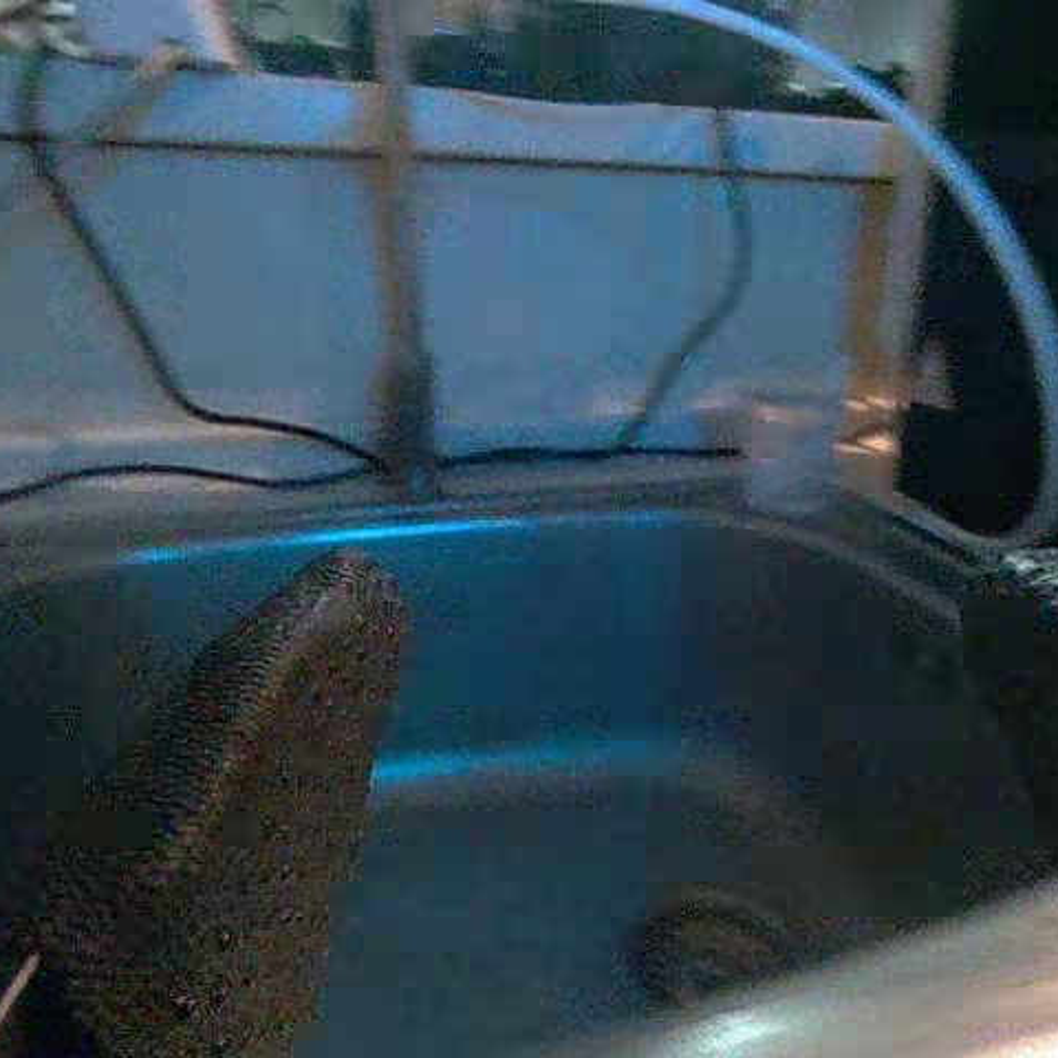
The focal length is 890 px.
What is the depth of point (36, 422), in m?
0.52
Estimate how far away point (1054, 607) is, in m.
0.08
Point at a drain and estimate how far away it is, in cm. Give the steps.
Location: (710, 942)
Endpoints: (633, 967), (777, 917)
Size in pixels = √((777 − 633)² + (967 − 917)²) = 152 px
True size ≈ 8.4 cm
Depth = focal length × true size / size in pixels = 890 × 8.4 / 152 = 49.2 cm
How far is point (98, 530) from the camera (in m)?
0.48
